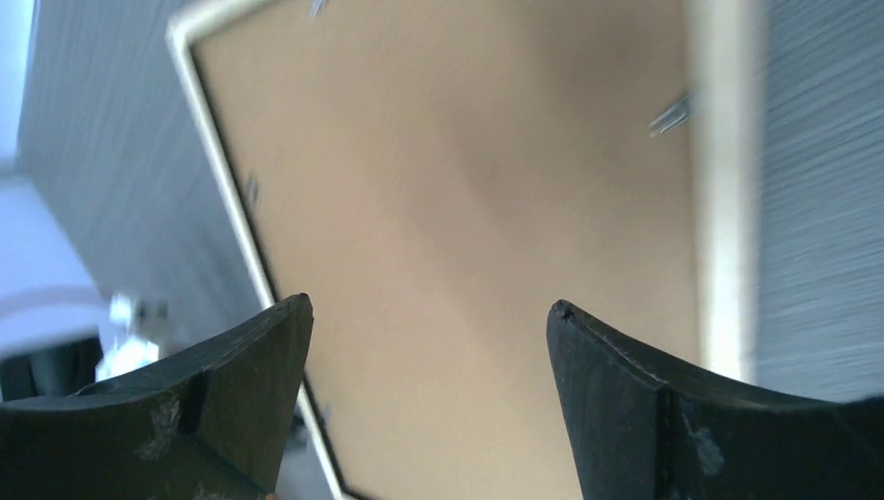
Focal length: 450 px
Q: Is the brown backing board at pixel (473, 195) still farther away than 170 mm along the line the tool tip is pointing?
A: No.
Q: Is the target, the brown backing board at pixel (473, 195), left or right of where the fingers are?
A: right
